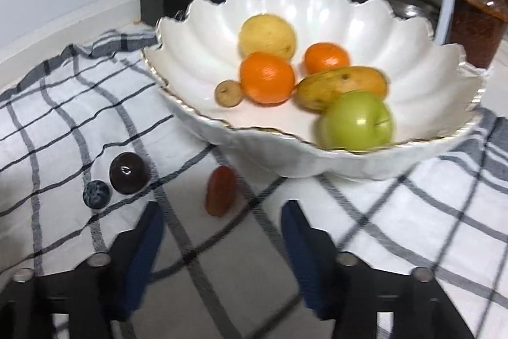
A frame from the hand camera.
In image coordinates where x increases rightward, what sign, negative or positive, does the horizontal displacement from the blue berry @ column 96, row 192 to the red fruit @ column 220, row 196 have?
Positive.
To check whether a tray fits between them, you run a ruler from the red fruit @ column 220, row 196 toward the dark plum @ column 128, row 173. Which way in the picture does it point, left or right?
Left.
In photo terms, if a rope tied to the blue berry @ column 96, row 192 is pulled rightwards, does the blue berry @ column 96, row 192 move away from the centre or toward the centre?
Toward the centre.
